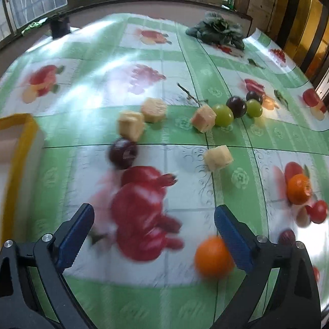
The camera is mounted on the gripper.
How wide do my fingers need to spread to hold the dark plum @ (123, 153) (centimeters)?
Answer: I'd say 2.6 centimeters.
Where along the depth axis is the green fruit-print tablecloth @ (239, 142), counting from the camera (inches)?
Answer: It's roughly 6.7 inches from the lens.
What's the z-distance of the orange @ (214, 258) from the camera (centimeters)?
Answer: Maybe 9.3 centimeters.
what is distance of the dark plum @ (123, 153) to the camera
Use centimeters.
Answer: Somewhere near 13.4 centimeters.
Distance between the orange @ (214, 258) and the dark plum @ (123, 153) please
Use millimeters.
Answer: Estimated: 113 millimeters.
